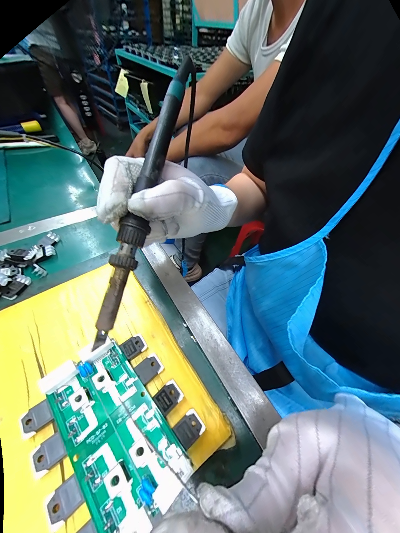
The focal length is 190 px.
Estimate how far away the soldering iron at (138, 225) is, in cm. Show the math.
Opposite edges: (194, 67), (92, 351)
Actual span across the line of sight ≈ 22.2 cm
Span in the image = √((194 - 92)² + (351 - 67)²) = 302 px
Distance from the camera = focal length · actual span / span in the image = 190 · 22.2 / 302 = 14.0 cm
